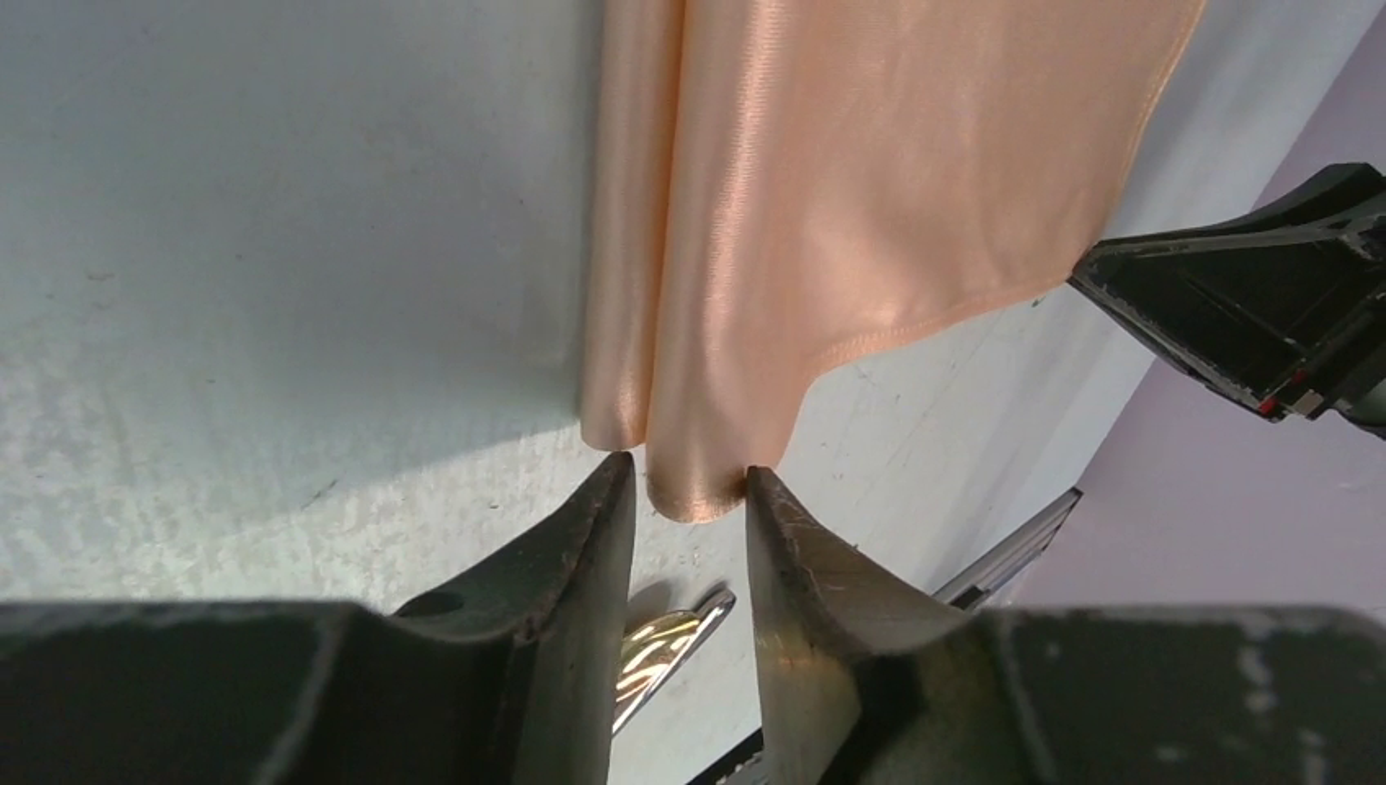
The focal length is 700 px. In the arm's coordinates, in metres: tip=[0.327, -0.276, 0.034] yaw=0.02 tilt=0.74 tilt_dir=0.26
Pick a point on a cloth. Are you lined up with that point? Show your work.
Cloth: pixel (868, 151)
Where the gripper would land, going straight down: (685, 476)
Offset right in the image ≈ 0.075 m
Offset up in the image ≈ 0.045 m
Image right, in the arm's axes = (cos(yaw), sin(yaw)) = (cos(0.02), sin(0.02)) = (1.000, 0.020)
Image up, in the arm's axes = (-sin(yaw), cos(yaw)) = (-0.020, 1.000)
Move = offset right · image right + offset up · image up = 0.075 · (1.000, 0.020) + 0.045 · (-0.020, 1.000) = (0.074, 0.046) m
Goal = tip + move = (0.327, -0.276) + (0.074, 0.046) = (0.401, -0.230) m
Distance to move = √(0.074² + 0.046²) = 0.087 m
Lined up (within 0.02 m)? 0.087 ≥ 0.02, so no
